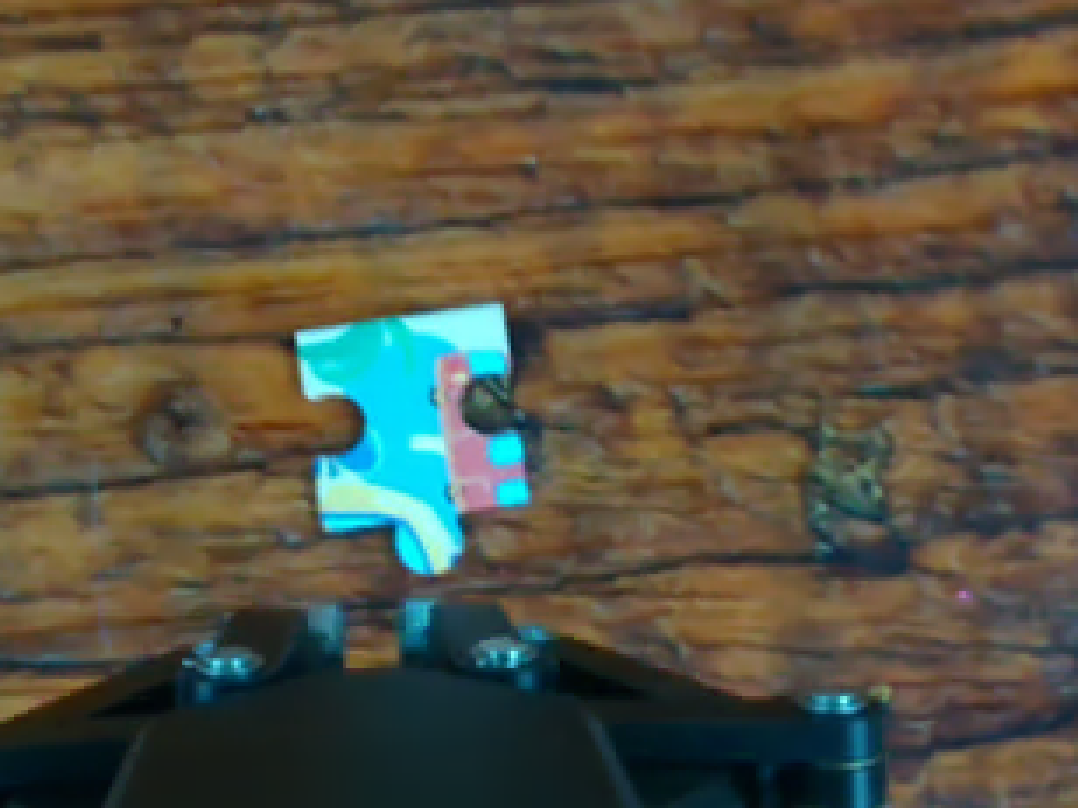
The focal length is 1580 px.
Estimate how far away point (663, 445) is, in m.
0.316
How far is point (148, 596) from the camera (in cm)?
31.4
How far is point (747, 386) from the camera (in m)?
0.316
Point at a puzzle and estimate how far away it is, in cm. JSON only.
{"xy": [428, 470], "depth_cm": 31.2}
